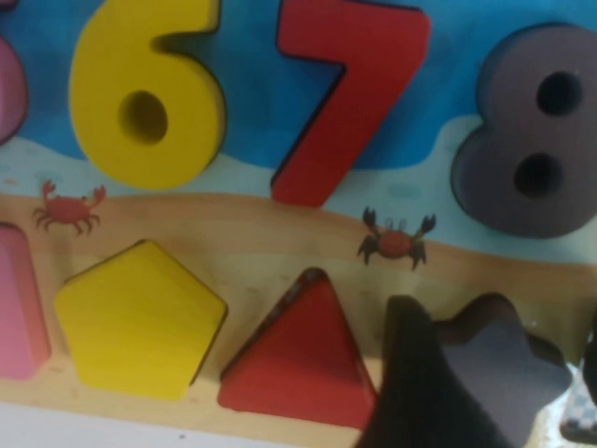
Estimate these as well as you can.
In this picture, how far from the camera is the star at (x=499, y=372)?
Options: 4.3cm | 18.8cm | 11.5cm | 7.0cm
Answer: 11.5cm
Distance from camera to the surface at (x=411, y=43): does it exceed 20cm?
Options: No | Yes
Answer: No
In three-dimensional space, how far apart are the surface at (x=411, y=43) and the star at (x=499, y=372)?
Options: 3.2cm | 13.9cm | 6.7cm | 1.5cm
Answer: 6.7cm
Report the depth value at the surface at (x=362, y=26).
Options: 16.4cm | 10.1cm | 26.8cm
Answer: 10.1cm
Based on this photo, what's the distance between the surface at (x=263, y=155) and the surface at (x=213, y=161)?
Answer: 1.1cm.
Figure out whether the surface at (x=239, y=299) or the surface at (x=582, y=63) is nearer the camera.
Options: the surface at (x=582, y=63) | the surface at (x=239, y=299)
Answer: the surface at (x=582, y=63)
